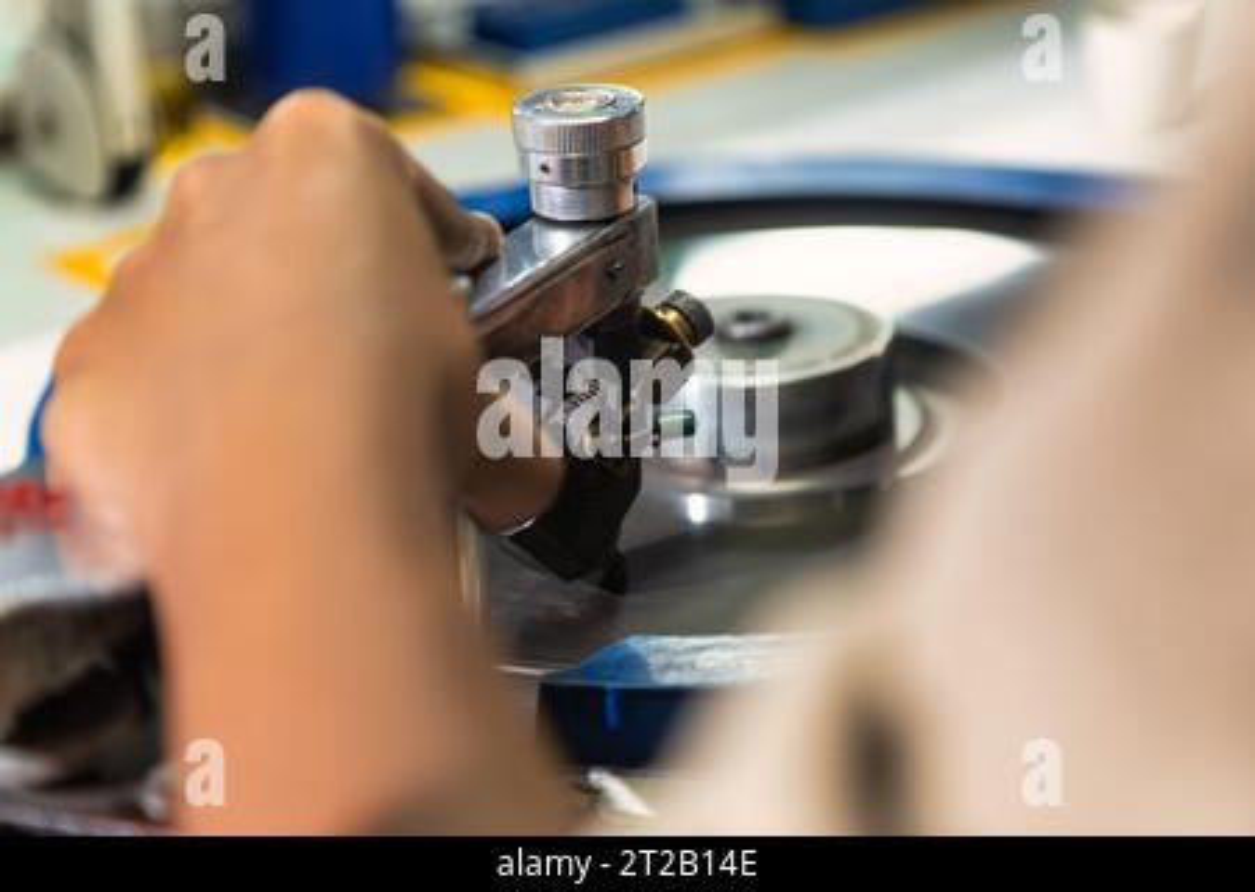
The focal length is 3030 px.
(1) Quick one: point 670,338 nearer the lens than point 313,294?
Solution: no
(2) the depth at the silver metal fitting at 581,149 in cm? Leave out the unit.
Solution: 68.1
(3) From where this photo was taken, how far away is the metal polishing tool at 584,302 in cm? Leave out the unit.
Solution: 68.7
